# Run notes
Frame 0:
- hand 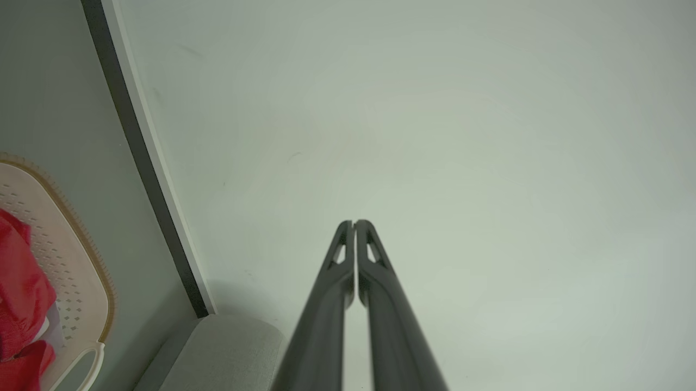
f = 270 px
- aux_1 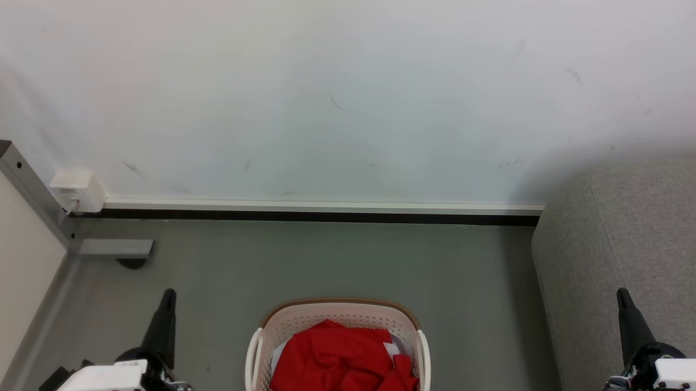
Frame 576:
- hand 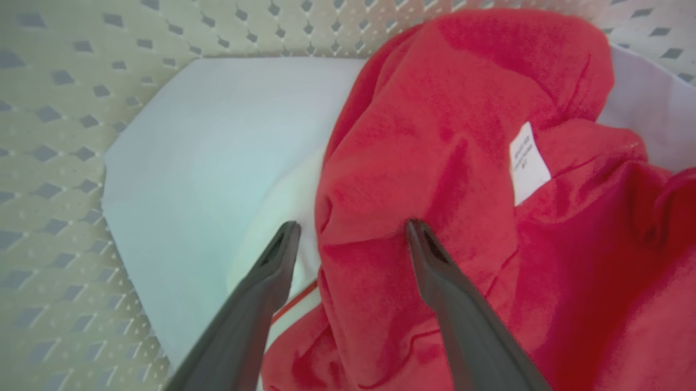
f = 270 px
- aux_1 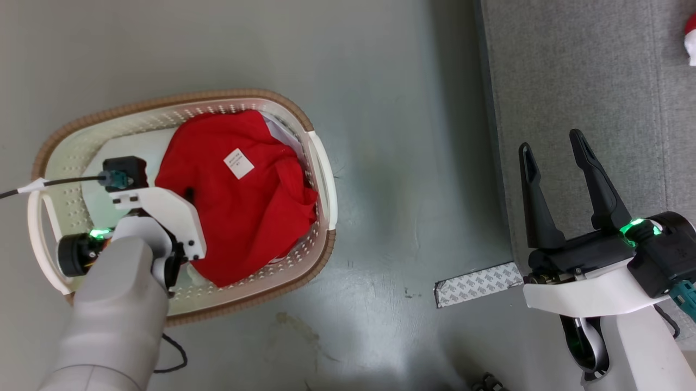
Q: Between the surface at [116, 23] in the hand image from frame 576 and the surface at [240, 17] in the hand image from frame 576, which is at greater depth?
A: The surface at [240, 17] in the hand image from frame 576.
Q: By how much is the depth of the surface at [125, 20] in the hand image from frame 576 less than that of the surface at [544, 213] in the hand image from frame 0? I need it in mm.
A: 559 millimeters.
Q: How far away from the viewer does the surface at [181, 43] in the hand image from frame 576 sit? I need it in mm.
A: 115 millimeters.
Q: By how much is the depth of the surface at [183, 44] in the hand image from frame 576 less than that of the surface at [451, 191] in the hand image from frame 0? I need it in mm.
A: 519 millimeters.
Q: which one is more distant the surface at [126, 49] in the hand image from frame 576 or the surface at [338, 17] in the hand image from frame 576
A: The surface at [338, 17] in the hand image from frame 576.
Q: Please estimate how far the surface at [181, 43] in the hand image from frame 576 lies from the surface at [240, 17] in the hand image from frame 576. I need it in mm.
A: 29 millimeters.
